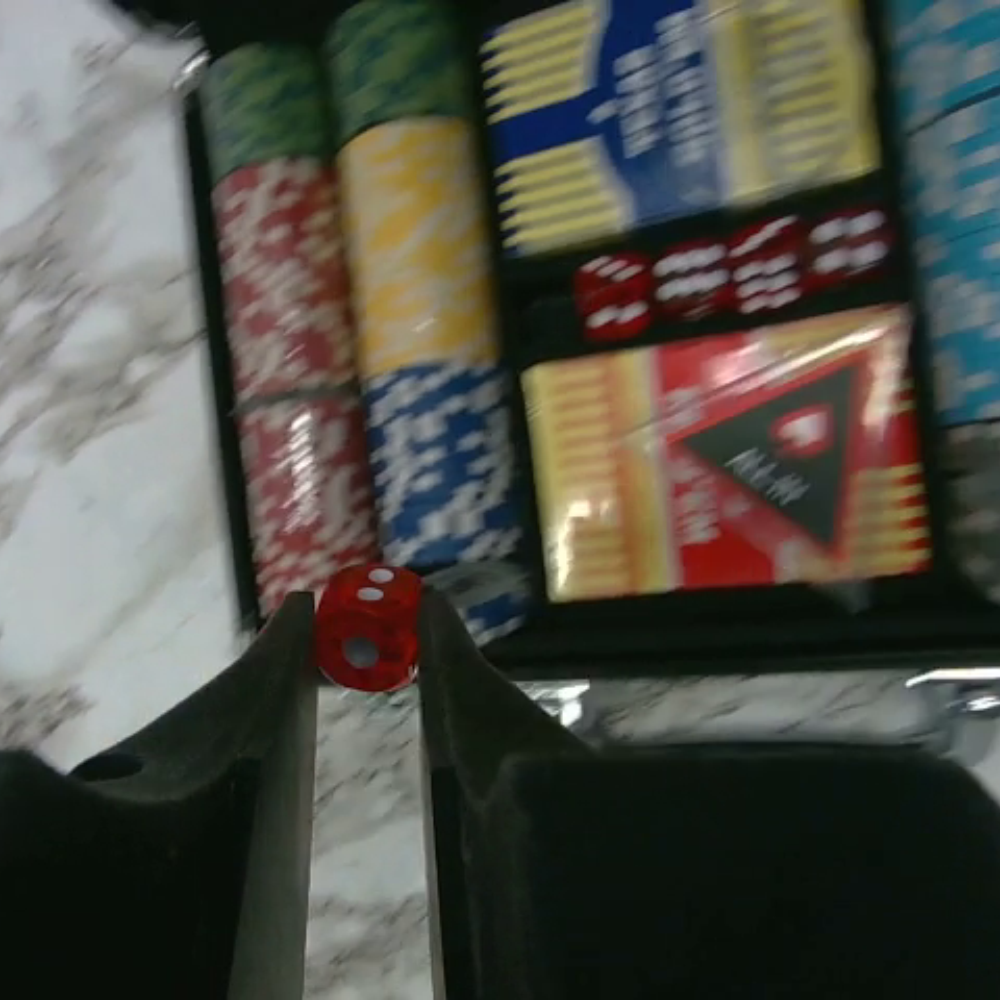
The direct distance between the blue-and-yellow card box at <638, 113> and the yellow disc at <415, 228> works out to 2.6 inches.
A grasp on the red-and-white chip at <278, 213> requires a jaw opening of about 1.5 inches.
From one end to the other, the red-and-white chip at <278, 213> is roughly 2.7 inches.
Given the yellow disc at <415, 228> and the red die at <369, 603>, the farther one from the lens is the yellow disc.
The yellow disc at <415, 228> measures 1.5 inches across.
The actual distance between the red die at <369, 603> and the red-and-white chip at <278, 213> is close to 5.5 inches.
